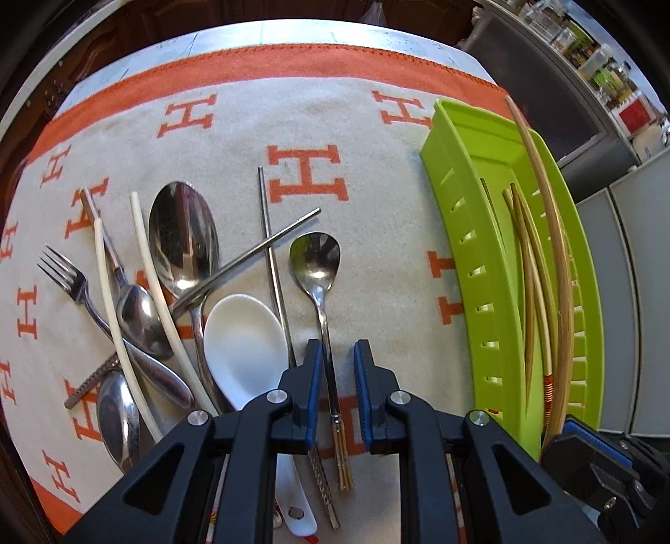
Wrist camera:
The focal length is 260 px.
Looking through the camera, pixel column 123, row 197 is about 0.127 metres away.
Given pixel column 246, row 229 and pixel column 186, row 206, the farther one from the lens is pixel column 246, row 229.
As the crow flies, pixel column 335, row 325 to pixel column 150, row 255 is 0.106 metres.
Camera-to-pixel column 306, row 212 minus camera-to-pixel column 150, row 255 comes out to 0.031 metres.
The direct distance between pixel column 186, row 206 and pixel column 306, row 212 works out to 0.067 metres.
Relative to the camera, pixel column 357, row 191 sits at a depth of 0.149 metres.
